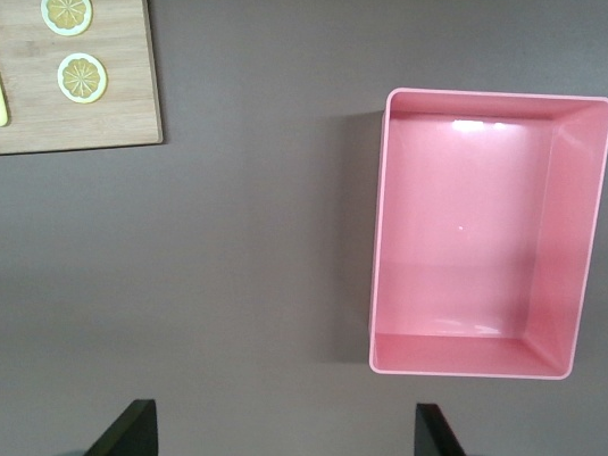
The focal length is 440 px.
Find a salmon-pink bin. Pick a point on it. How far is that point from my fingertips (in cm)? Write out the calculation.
Where the fingertips would meet: at (289, 411), depth ≈ 16.4 cm
Salmon-pink bin: at (491, 177), depth ≈ 57.1 cm
Forward = object depth - fingertip depth = 57.1 - 16.4 = 40.7 cm
Right of the fingertips ≈ 23.6 cm
Down from the fingertips ≈ -15.5 cm
Distance = √(forward² + right² + down²) = √(40.7² + 23.6² + (-15.5)²) = 49.5 cm
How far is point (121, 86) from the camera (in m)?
0.54
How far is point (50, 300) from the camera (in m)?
0.61
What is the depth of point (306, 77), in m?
0.55
